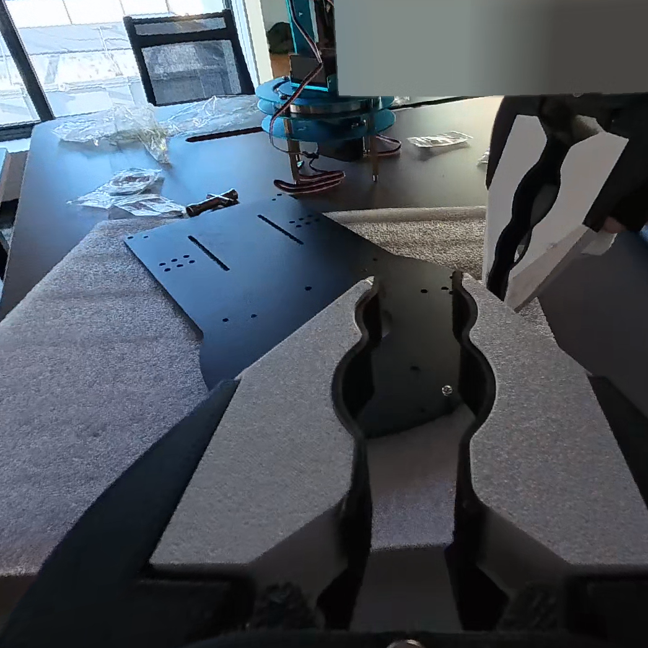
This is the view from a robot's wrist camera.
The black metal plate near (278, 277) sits 32.6 centimetres from the camera.
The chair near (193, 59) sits 238.3 centimetres from the camera.
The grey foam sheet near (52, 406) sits 26.4 centimetres from the camera.
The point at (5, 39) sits 308.1 centimetres from the camera.
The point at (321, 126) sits 42.8 centimetres from the camera.
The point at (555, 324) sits 26.6 centimetres from the camera.
